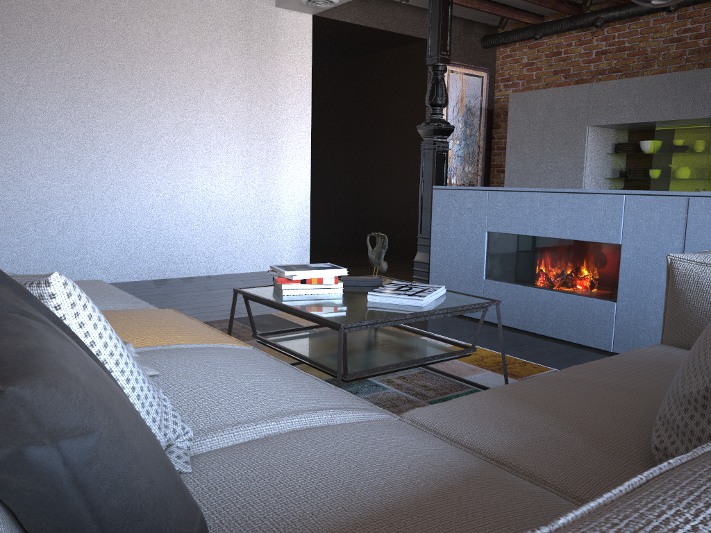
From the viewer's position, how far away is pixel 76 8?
4614mm

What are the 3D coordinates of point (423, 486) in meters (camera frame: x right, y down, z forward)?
(0.10, 0.31, 0.90)

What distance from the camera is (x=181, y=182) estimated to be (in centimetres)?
527

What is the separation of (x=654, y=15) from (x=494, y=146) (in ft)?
7.23

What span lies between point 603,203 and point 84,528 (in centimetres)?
308

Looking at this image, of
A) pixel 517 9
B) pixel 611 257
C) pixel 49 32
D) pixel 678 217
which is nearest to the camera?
pixel 678 217

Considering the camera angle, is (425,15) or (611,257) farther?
(425,15)

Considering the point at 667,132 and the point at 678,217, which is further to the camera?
the point at 667,132

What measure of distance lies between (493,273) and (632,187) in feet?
10.3

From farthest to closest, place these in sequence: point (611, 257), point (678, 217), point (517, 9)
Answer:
1. point (517, 9)
2. point (611, 257)
3. point (678, 217)

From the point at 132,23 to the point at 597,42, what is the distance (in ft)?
14.8

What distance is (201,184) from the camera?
17.6ft

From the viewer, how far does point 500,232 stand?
145 inches

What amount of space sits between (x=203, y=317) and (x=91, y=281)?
3.26ft

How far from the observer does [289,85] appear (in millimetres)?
5765

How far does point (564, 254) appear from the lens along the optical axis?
11.1 ft

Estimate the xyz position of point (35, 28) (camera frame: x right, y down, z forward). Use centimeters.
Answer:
(-232, -176, 447)

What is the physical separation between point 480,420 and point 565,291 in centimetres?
233

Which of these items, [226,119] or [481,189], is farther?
[226,119]

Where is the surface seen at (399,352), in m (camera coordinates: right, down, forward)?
(0.17, 0.32, 2.40)

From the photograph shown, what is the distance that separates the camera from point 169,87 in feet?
16.7

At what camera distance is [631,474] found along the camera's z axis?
3.32 ft

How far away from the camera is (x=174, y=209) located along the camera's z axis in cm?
526
